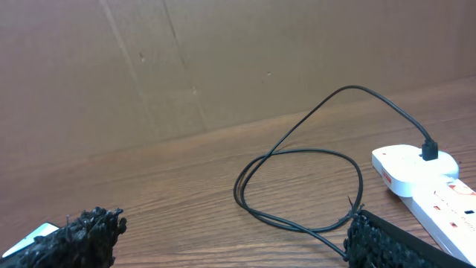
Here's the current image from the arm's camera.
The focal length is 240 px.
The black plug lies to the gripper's right.
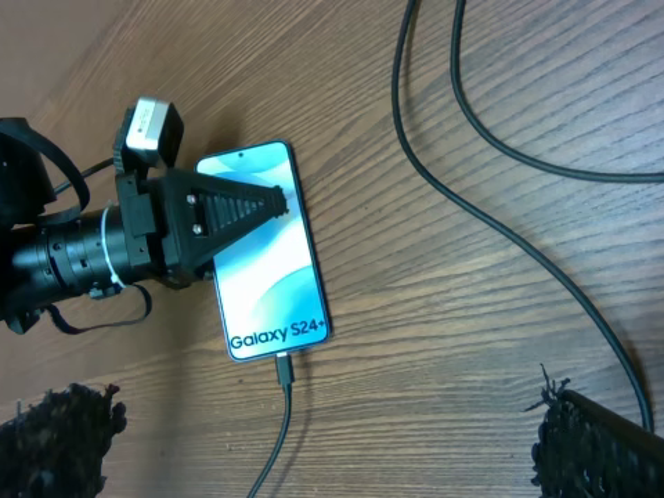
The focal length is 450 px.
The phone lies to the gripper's left.
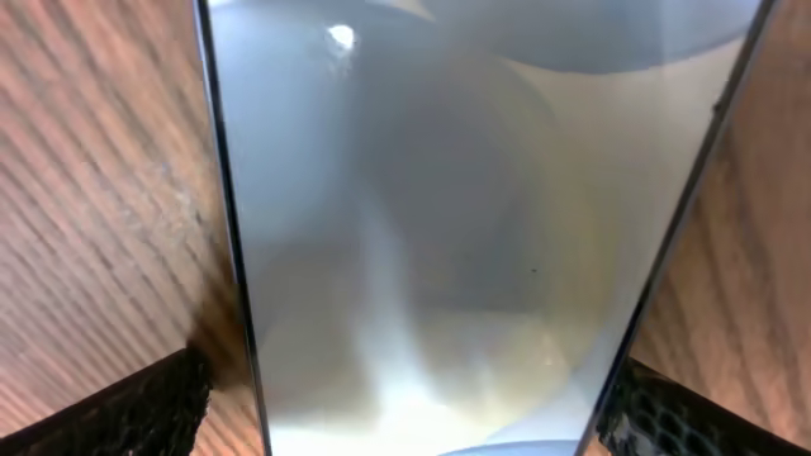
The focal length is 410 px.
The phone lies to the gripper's right.
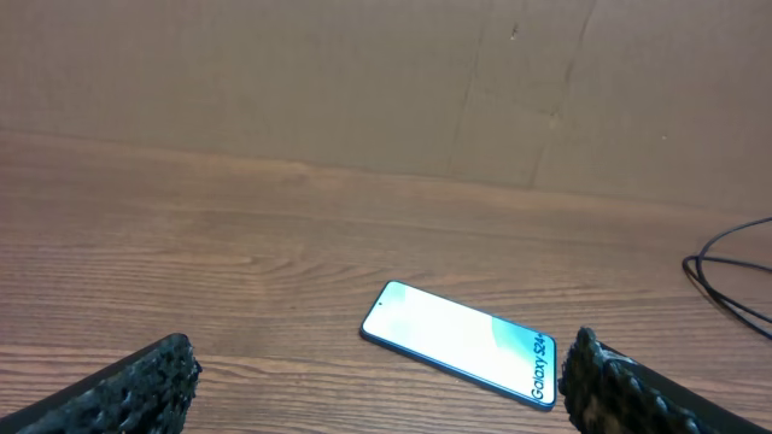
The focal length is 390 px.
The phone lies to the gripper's right.
